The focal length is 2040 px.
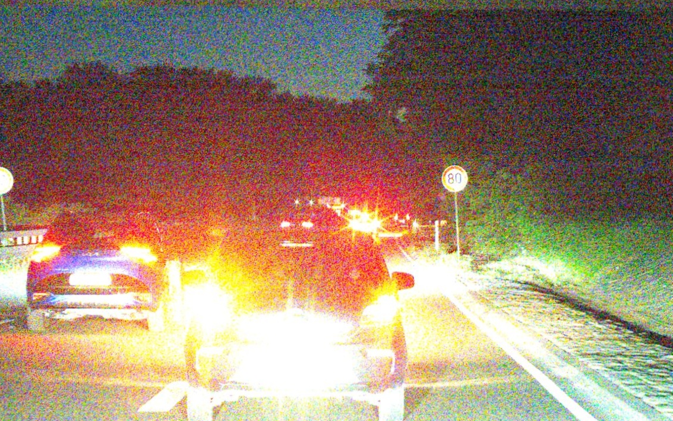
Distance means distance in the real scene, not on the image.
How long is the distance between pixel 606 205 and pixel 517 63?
20.1 meters

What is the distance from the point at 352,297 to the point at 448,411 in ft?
11.1

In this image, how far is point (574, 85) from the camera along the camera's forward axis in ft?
256

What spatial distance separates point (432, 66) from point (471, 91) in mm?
3347

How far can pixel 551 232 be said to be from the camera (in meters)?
60.1

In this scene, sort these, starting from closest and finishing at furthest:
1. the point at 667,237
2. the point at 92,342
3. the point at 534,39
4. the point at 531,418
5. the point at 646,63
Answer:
the point at 531,418 → the point at 92,342 → the point at 667,237 → the point at 646,63 → the point at 534,39

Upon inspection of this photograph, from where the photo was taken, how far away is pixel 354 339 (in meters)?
13.7

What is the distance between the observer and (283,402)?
13.6 metres

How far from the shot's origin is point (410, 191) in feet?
192

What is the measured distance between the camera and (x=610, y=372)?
65.4 feet

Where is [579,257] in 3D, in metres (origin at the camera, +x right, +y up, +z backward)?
(6.39, -1.24, -53.43)

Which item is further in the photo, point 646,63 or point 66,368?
point 646,63

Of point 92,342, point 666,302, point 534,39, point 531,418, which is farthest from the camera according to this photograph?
point 534,39

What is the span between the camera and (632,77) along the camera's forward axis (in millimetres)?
73904

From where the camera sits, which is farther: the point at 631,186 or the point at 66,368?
the point at 631,186

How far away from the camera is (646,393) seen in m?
17.4

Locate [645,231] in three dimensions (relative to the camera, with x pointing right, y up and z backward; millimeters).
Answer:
(7976, -547, -52487)

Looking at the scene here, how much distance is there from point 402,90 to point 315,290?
64.6 meters

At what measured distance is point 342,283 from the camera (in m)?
14.1

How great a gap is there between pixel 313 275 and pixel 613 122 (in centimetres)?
5706

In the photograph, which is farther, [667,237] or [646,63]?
[646,63]

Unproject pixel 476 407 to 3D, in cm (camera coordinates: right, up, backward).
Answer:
(117, -163, -1700)

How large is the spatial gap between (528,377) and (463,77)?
170 feet
